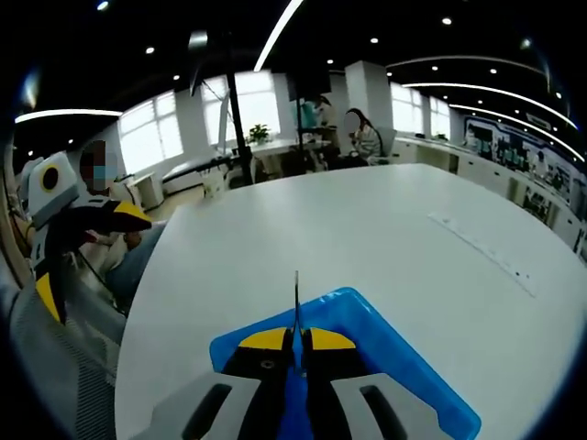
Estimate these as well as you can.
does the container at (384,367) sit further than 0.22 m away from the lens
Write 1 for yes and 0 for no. 0
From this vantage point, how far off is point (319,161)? Relative to the camera, point (319,161) sits at a depth of 2.24 m.
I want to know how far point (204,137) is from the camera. The camera is separated from point (204,137) by 3.35 m.
